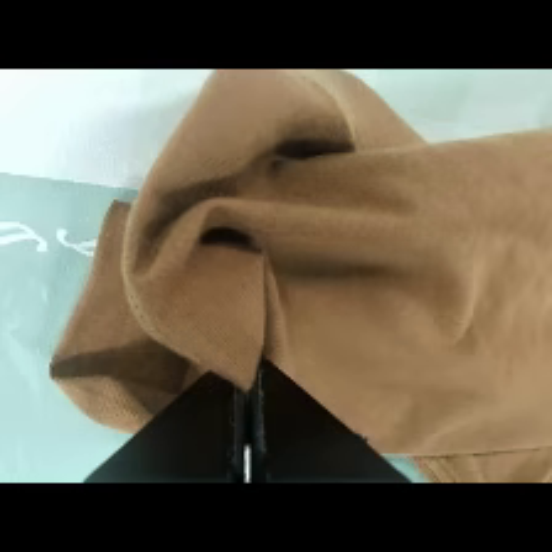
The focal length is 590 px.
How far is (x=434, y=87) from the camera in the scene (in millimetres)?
209

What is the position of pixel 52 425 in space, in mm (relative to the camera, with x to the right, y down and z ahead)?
(-72, 49, 208)

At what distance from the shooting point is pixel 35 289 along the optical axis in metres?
0.19

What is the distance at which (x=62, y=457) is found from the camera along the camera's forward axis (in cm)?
21.3

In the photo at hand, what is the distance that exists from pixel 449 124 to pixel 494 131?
0.02 meters

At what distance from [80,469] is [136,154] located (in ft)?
0.38

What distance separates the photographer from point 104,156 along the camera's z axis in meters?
0.18

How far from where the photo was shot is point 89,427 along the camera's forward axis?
8.37 inches

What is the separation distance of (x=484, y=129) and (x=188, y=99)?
115 mm

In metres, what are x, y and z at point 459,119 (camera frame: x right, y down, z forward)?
(0.074, -0.061, 0.218)

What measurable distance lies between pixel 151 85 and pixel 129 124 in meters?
0.01

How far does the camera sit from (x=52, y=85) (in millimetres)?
165

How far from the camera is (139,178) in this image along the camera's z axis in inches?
7.25

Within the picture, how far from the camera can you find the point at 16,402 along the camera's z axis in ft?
0.66

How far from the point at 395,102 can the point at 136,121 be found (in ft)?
0.29

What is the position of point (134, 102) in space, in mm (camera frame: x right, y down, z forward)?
(-36, -54, 175)

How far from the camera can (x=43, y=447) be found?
20.9 centimetres

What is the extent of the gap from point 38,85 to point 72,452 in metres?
0.13
